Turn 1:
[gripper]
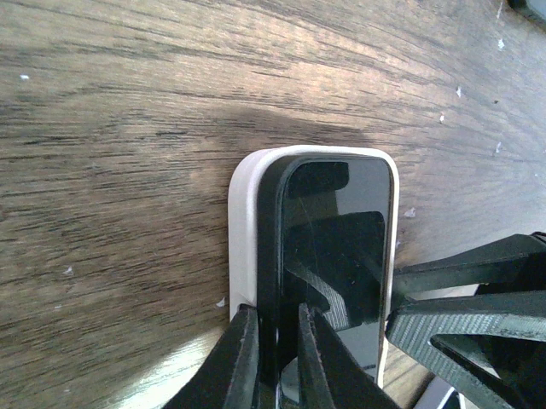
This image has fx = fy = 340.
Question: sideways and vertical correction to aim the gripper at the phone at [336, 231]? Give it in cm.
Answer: right 1.7; up 2.3

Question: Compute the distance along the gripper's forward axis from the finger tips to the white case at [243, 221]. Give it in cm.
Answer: 0.8

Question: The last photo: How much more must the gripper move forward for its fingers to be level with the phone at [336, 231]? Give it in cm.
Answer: 1.6

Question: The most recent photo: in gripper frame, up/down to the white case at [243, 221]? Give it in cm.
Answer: up 3.0

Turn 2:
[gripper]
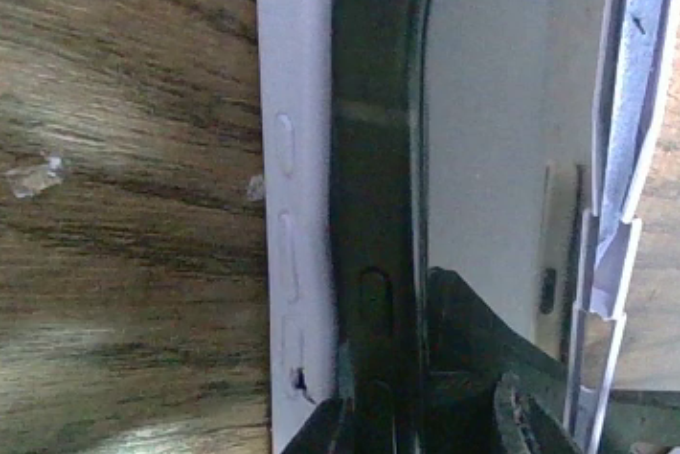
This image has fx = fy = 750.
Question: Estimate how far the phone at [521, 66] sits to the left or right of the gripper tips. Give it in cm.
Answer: right 1.4

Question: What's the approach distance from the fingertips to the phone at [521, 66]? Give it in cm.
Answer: 3.7

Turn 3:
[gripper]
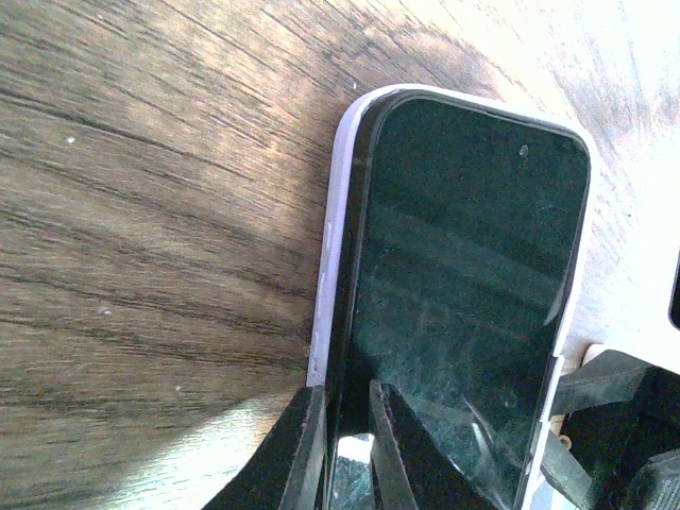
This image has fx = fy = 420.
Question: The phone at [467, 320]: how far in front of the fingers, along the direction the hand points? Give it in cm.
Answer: 2.1

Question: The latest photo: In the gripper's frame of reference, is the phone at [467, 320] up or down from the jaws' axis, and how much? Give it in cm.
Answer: up 1.1

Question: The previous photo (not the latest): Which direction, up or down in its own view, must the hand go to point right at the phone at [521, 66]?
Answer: up

